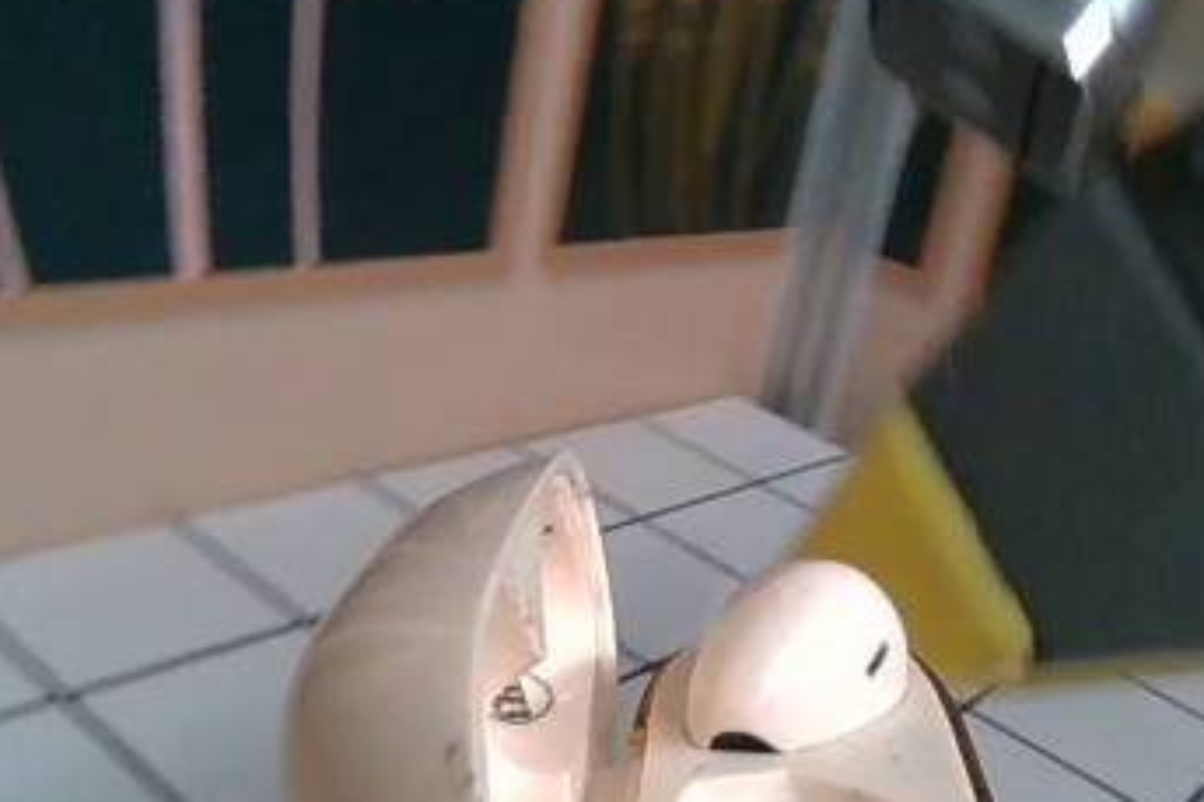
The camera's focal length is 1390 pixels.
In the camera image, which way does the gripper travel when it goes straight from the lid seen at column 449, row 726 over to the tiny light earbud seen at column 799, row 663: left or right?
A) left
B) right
B
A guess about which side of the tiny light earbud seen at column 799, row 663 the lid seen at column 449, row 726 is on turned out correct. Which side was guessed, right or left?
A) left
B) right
A
